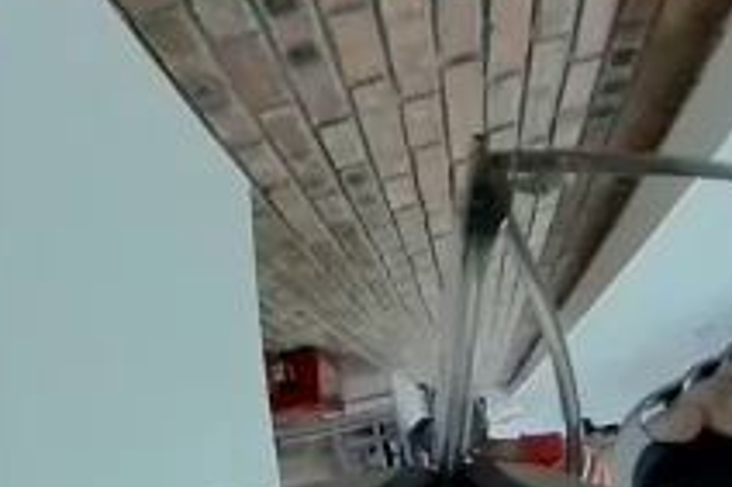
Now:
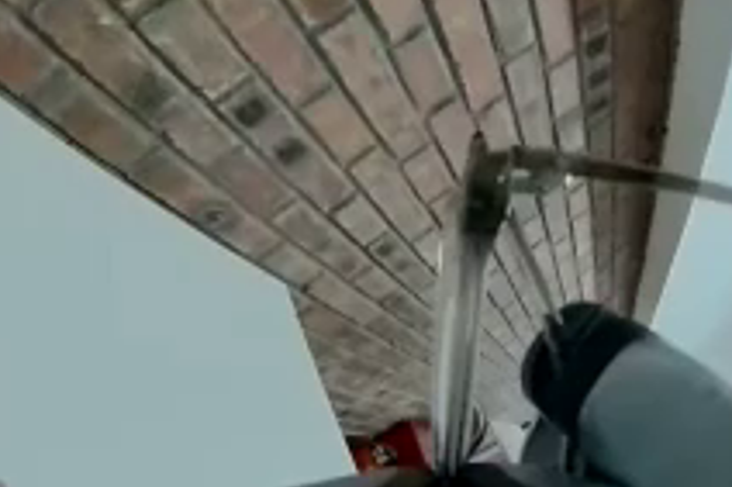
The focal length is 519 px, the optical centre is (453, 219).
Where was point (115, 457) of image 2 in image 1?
[48, 301]
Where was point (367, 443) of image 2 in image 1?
[273, 359]
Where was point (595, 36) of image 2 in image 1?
[626, 47]
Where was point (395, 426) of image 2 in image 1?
[301, 349]
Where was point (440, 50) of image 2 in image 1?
[481, 7]
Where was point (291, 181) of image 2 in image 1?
[292, 83]
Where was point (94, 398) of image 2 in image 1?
[44, 237]
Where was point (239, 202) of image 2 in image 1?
[235, 86]
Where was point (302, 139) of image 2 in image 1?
[318, 46]
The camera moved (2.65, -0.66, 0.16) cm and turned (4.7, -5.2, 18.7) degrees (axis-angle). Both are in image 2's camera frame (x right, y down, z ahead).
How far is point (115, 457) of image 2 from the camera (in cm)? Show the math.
Match in image 1: (48, 301)
Lens distortion: too large to triangulate
Estimated depth: about 29.8 cm
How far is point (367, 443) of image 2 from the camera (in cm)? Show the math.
Match in image 1: (273, 359)
Lens distortion: too large to triangulate
Estimated depth: about 171.2 cm
